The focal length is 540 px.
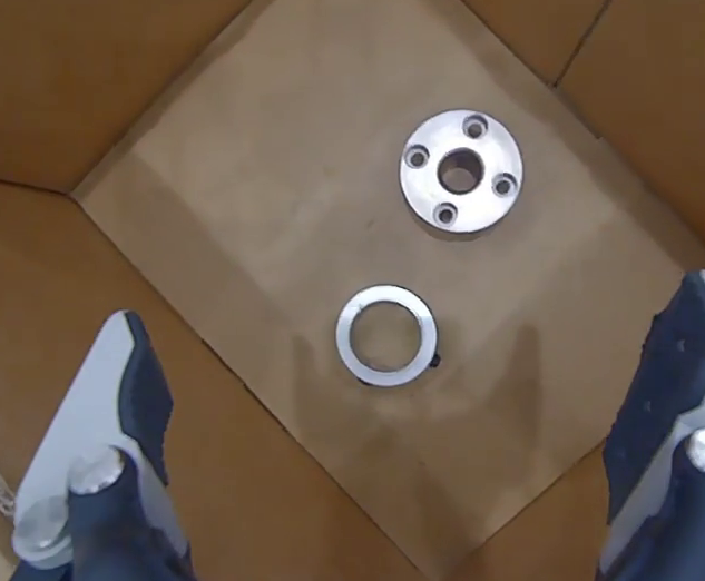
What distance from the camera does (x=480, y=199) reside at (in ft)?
0.792

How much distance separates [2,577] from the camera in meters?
0.135

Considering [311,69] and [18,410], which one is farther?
[311,69]

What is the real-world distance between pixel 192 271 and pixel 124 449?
0.693ft

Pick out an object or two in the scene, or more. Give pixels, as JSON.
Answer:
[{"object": "plain metal ring", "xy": [388, 335]}]

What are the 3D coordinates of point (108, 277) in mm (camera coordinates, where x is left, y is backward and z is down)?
(118, -267, -5)

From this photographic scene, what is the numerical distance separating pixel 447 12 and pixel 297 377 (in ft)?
0.669

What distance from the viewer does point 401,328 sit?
10.66 inches

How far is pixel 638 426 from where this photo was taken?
0.289 ft

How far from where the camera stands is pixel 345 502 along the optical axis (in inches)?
10.69

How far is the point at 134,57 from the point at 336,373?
18.0 centimetres

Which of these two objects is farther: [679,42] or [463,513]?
[463,513]

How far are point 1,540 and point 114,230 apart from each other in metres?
0.190

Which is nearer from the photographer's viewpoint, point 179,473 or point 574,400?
point 179,473

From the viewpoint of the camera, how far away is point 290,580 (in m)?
0.196

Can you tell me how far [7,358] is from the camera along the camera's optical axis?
180 mm

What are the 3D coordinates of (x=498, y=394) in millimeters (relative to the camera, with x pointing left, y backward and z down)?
(-73, -264, 54)

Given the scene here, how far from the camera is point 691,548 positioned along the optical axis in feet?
0.204
